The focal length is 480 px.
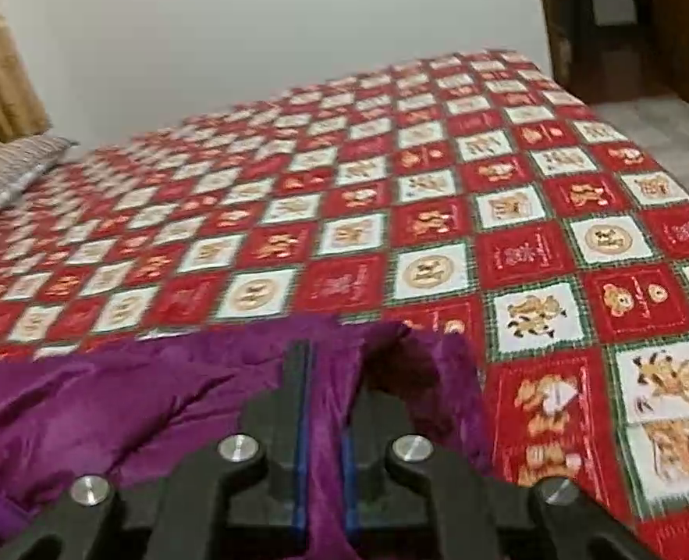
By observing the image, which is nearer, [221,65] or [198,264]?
[198,264]

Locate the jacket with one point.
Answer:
[36,419]

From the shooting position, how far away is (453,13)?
5.927 ft

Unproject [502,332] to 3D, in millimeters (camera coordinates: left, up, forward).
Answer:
(-131, -45, 380)

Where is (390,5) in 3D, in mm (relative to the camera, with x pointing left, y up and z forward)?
(-212, 1162, 1796)

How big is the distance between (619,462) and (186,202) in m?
0.749

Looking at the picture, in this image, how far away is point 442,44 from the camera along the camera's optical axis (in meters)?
1.889

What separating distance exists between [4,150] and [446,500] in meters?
1.804

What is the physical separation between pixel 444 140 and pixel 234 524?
711 millimetres

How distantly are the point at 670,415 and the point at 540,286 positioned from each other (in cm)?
17.6

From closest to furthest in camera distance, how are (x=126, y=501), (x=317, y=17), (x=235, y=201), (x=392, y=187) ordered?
(x=126, y=501), (x=392, y=187), (x=235, y=201), (x=317, y=17)

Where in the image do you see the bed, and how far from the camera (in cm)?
(605, 264), 40.0 cm

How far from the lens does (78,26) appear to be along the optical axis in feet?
5.885

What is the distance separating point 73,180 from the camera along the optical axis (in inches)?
46.79

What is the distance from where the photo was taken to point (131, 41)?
1.863 meters

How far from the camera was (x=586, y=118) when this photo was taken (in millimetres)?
654

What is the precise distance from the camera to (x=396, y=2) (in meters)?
1.788

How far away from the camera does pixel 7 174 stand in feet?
4.090

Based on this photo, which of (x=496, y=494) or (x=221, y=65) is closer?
(x=496, y=494)
